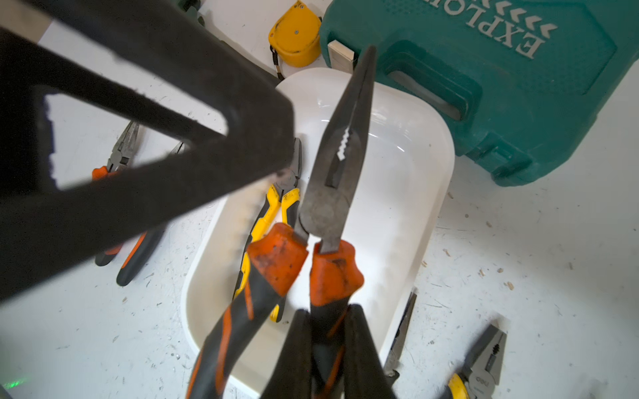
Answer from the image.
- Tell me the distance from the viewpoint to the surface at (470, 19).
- The picture puts the surface at (470, 19) at a depth of 0.199m.
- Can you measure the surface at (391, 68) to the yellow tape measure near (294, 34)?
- The surface at (391, 68) and the yellow tape measure near (294, 34) are 0.119m apart.
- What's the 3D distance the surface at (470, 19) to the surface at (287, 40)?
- distance from the surface at (470, 19) to the surface at (287, 40) is roughly 0.183m
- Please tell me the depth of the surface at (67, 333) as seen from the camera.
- The surface at (67, 333) is at a depth of 0.256m.
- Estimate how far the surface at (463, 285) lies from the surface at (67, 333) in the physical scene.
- The direct distance between the surface at (67, 333) and the surface at (463, 285) works out to 0.435m.
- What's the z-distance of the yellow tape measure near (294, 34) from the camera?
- The depth of the yellow tape measure near (294, 34) is 0.258m.
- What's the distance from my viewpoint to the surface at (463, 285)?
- The camera is separated from the surface at (463, 285) by 0.215m.
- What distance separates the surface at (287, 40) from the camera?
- From the lens, the surface at (287, 40) is about 0.258m away.
